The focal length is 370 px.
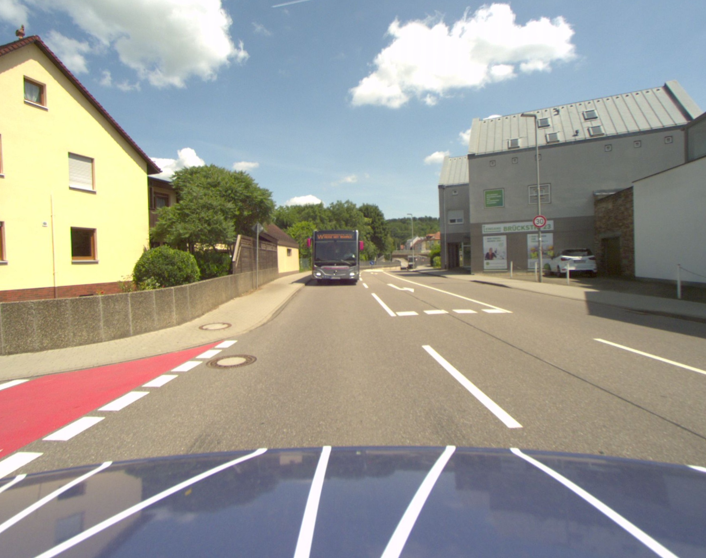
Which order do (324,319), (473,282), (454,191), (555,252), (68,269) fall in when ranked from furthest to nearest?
(454,191) > (555,252) > (473,282) > (68,269) > (324,319)

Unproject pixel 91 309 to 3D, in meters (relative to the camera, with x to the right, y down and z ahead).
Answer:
(-5.21, 0.60, 6.92)

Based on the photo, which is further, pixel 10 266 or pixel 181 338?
pixel 10 266

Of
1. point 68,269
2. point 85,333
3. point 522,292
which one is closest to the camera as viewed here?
point 85,333

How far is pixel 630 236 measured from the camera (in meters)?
19.5

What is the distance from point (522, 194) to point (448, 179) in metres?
13.9

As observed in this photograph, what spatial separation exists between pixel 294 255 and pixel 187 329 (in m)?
21.5

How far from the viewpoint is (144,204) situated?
15.4 metres

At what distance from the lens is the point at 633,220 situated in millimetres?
19046

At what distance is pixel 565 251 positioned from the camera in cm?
2462

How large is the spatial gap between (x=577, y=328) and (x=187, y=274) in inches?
404

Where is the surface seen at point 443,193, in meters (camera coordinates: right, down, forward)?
(8.99, -8.73, 37.47)

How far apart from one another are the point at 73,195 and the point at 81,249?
4.86 metres

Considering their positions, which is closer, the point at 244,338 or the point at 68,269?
the point at 244,338

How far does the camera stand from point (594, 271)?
19942 mm

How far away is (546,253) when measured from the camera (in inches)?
984

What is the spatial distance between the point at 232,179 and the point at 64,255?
658 cm

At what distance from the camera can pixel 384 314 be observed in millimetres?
10485

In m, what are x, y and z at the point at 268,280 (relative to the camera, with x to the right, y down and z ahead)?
(-4.80, 0.04, 20.11)

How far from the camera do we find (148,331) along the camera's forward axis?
25.5 feet

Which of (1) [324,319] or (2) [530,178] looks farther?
(2) [530,178]

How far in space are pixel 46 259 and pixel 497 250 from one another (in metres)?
25.0

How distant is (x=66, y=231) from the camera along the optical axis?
481 inches
